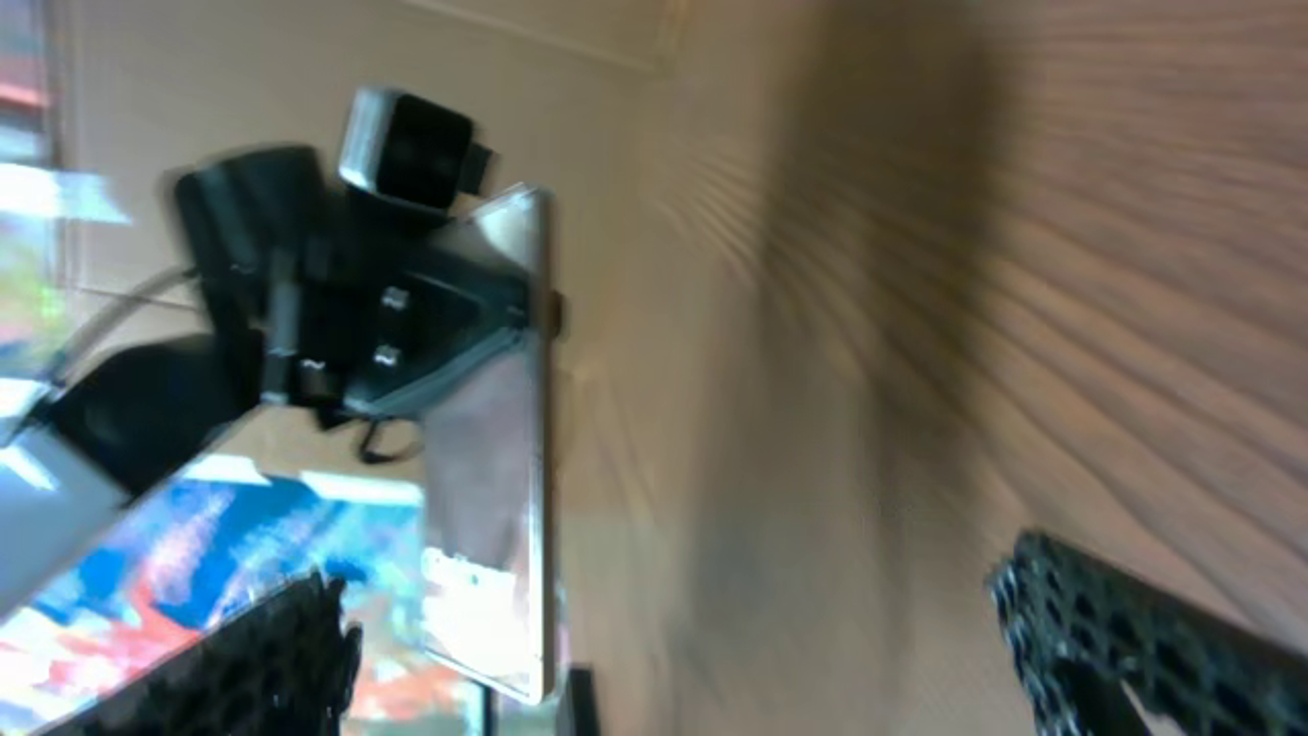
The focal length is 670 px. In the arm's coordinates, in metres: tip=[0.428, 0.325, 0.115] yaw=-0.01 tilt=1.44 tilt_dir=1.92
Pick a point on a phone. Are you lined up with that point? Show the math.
Phone: pixel (487, 548)
Spot straight below the gripper: (1240, 705)
Offset right in the picture: about -0.122 m
Offset up in the picture: about 0.068 m
Picture right, in the arm's axes = (cos(yaw), sin(yaw)) = (cos(-0.01), sin(-0.01)) = (1.000, -0.010)
Picture up, in the arm's axes = (-sin(yaw), cos(yaw)) = (0.010, 1.000)
Move = offset right * picture right + offset up * picture up = -0.122 * (1.000, -0.010) + 0.068 * (0.010, 1.000) = (-0.121, 0.069) m
New position = tip + move = (0.428, 0.325) + (-0.121, 0.069) = (0.307, 0.394) m
Length of the move = sqrt((-0.121)^2 + 0.069^2) = 0.139 m
Lined up (within 0.02 m)? 0.139 >= 0.02, so no
